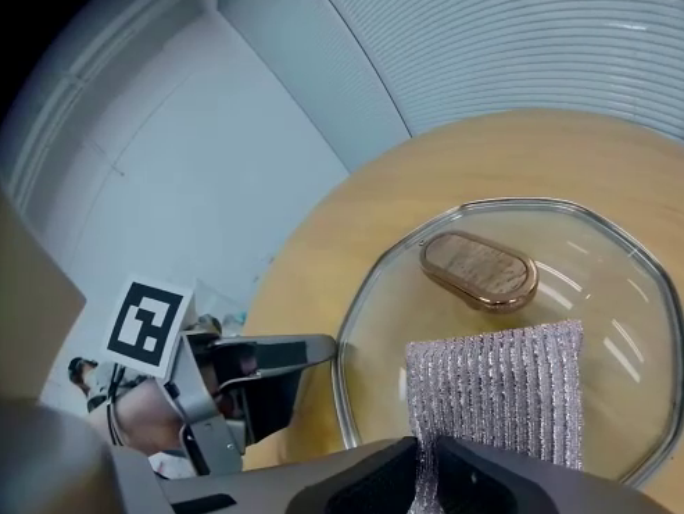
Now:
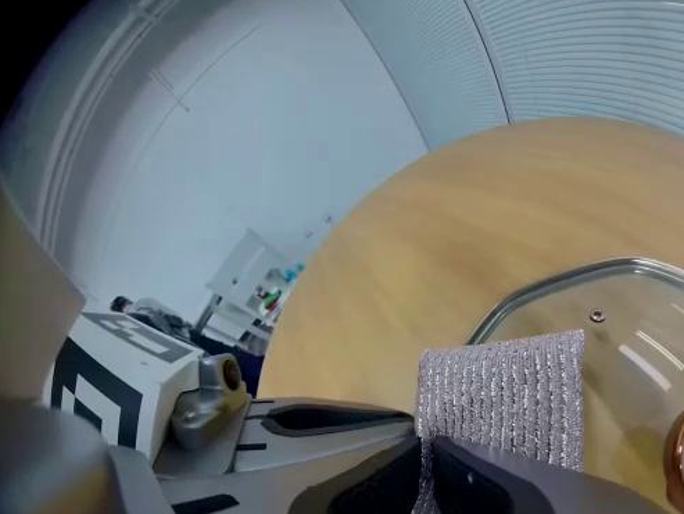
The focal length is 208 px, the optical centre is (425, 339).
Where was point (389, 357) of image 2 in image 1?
[319, 321]
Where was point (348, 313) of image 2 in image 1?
[292, 308]
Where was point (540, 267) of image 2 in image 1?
[405, 235]
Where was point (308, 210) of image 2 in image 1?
[250, 254]
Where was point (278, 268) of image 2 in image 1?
[233, 314]
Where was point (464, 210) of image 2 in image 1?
[362, 217]
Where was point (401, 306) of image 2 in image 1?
[324, 289]
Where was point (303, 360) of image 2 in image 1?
hidden
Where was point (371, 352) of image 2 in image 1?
[308, 323]
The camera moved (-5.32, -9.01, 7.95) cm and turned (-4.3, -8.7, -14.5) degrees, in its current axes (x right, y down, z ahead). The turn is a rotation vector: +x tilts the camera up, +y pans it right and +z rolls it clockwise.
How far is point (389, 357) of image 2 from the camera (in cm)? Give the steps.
In image 1: (319, 321)
Lens distortion: too large to triangulate
Depth by eye ≈ 19.2 cm
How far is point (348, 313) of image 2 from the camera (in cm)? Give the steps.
In image 1: (292, 308)
Lens distortion: too large to triangulate
Depth by eye ≈ 25.0 cm
